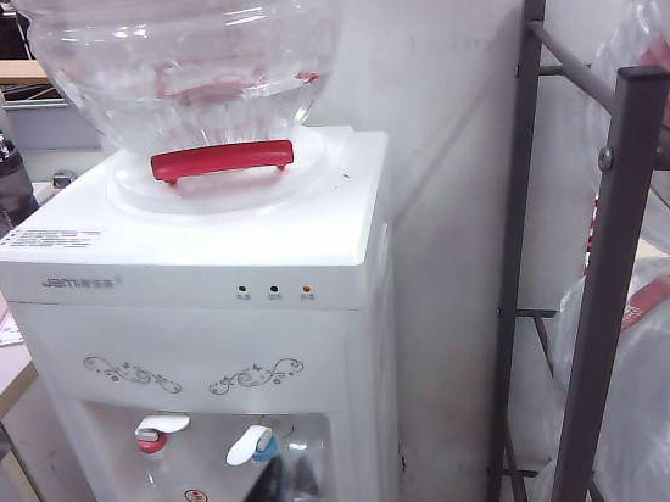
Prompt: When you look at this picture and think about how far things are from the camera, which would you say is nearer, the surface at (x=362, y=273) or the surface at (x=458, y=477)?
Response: surface at (x=362, y=273)

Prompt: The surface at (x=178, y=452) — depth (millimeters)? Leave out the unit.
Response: 571

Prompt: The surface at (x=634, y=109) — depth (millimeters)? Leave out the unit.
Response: 266

